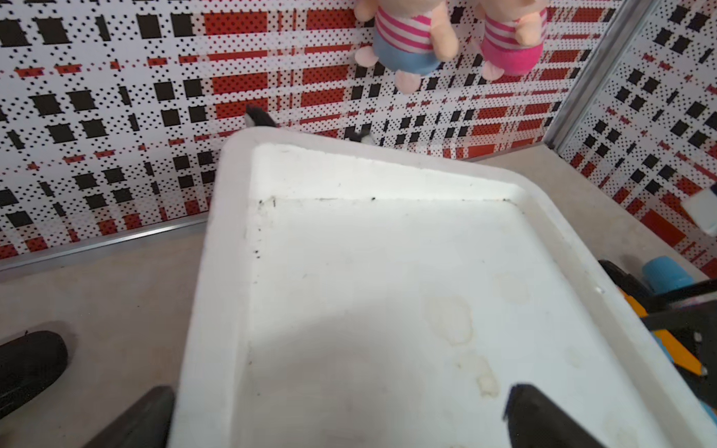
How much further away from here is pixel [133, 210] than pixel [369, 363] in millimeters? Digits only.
306
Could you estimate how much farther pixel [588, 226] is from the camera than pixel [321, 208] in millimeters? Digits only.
406
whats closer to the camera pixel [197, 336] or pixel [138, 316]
pixel [197, 336]
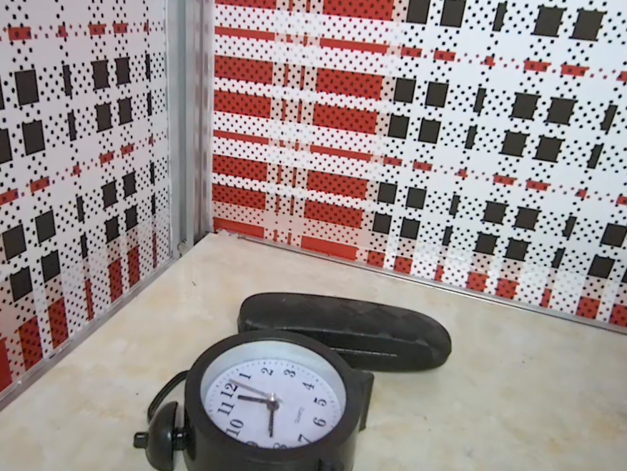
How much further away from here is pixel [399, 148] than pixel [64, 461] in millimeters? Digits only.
237
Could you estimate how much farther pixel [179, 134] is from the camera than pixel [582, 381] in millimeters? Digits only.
127
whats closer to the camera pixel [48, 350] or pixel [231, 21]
pixel [48, 350]
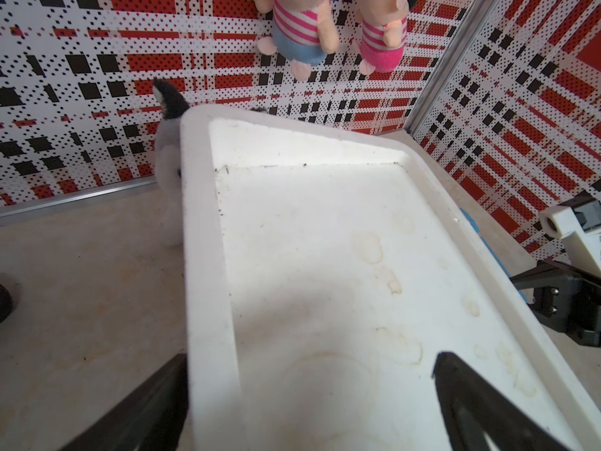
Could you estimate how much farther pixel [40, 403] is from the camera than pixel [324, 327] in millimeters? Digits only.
151
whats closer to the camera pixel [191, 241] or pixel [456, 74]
pixel [191, 241]
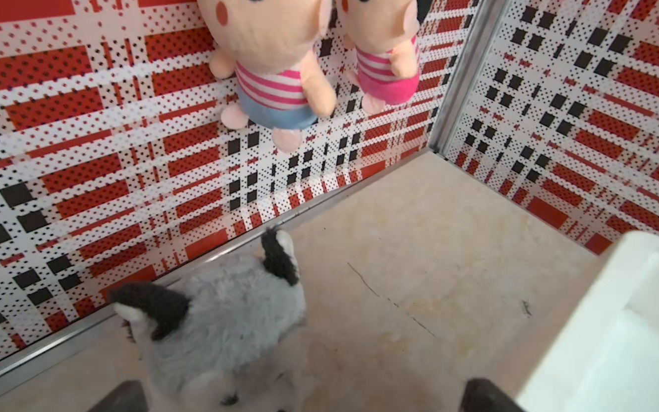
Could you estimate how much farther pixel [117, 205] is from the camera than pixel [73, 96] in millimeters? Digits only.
90
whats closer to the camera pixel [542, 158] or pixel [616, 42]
pixel [616, 42]
